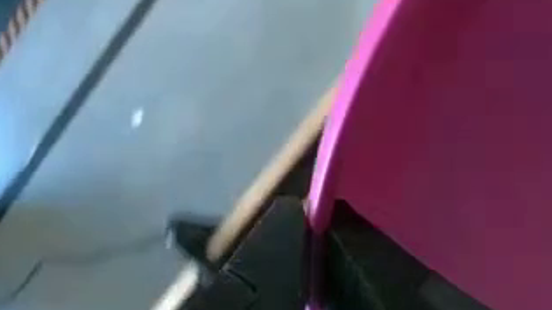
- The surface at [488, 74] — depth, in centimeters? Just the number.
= 10.9
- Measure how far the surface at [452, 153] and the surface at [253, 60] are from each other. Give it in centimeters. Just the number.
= 154.0
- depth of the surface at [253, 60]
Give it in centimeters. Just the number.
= 162.6
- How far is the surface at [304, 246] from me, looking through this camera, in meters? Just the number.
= 0.084
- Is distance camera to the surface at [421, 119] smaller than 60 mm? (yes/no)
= no
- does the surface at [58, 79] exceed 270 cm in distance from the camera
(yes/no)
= no
